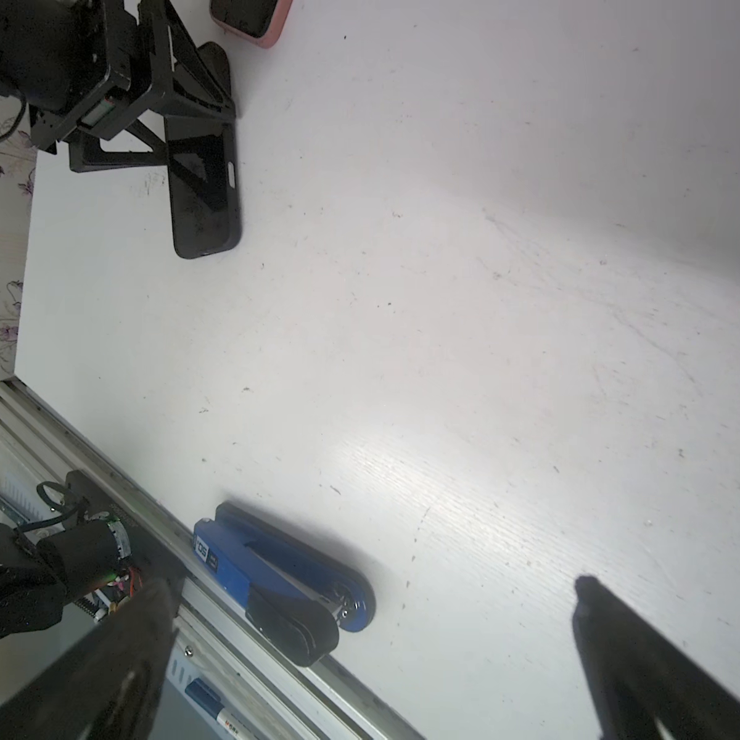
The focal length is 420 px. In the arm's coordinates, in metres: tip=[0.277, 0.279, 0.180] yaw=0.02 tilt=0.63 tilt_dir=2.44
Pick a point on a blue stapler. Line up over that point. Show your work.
Blue stapler: pixel (281, 576)
Going straight down, the gripper lands at: (506, 443)
Error right in the image ≈ -0.145 m
Error up in the image ≈ -0.102 m
Image right, in the arm's axes = (cos(yaw), sin(yaw)) = (cos(0.02), sin(0.02)) = (1.000, 0.020)
Image up, in the arm's axes = (-sin(yaw), cos(yaw)) = (-0.020, 1.000)
Move = error right * image right + error up * image up = -0.145 * (1.000, 0.020) + (-0.102) * (-0.020, 1.000) = (-0.143, -0.105) m
New position = tip + move = (0.277, 0.279) + (-0.143, -0.105) = (0.134, 0.174) m
Length of the move = sqrt((-0.143)^2 + (-0.105)^2) = 0.177 m
Lined up already (within 0.02 m)? 0.177 >= 0.02, so no
